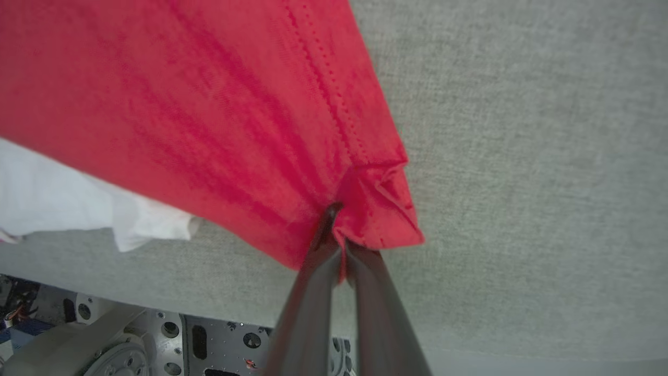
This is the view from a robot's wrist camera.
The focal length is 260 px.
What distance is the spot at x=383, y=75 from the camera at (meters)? 0.08 m
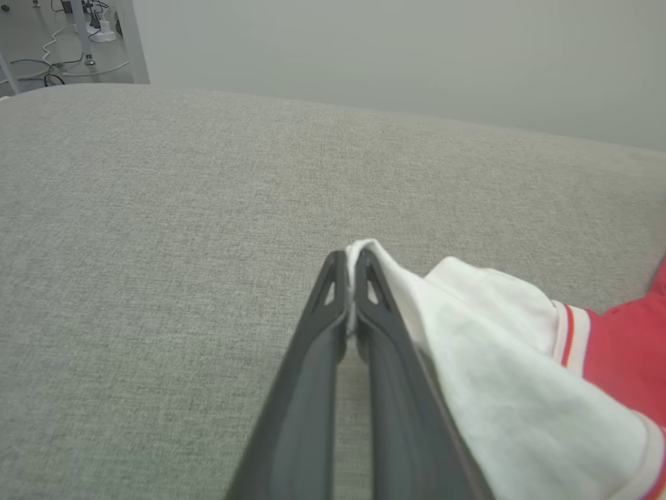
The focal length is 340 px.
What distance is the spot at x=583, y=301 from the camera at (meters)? 0.19 m
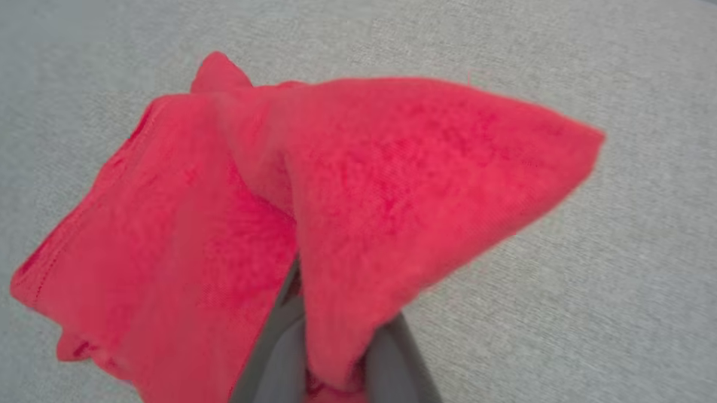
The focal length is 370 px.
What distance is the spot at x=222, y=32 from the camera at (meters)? 0.26 m
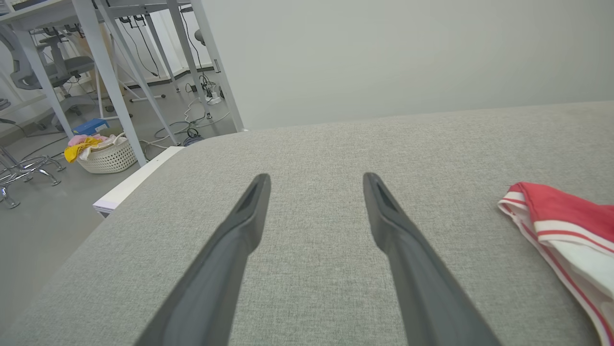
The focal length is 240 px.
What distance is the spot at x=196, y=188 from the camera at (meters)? 0.33 m
